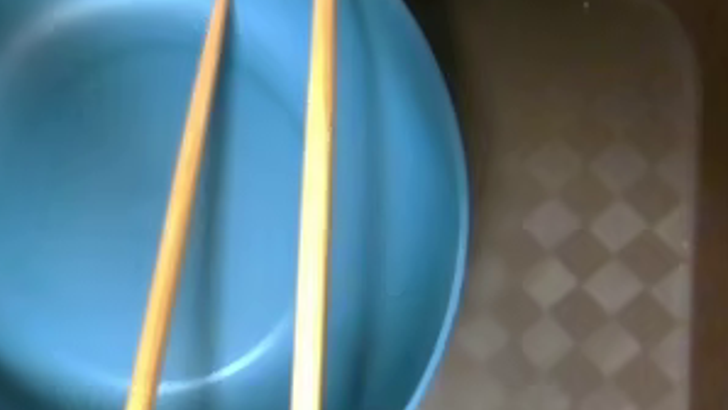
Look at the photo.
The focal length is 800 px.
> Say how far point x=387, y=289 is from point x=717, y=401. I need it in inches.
Close to 3.7 inches.
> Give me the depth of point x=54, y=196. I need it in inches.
10.4 inches from the camera.
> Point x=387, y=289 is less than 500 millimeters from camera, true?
Yes.
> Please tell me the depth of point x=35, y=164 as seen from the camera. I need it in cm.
Roughly 26.4 centimeters from the viewpoint.
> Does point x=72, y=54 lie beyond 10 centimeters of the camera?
Yes.
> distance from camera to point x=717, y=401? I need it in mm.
241 millimeters from the camera.
